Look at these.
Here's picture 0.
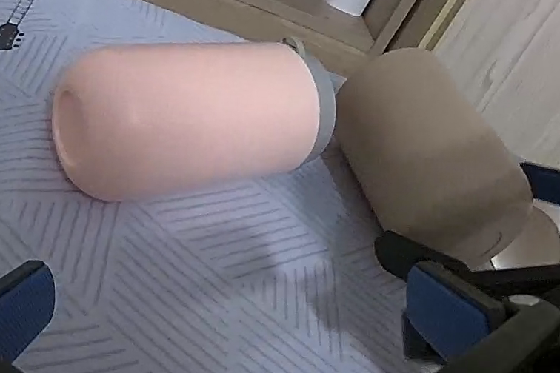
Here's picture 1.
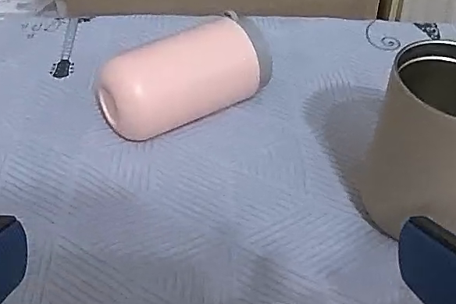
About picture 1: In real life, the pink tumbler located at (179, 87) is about 5 inches long.
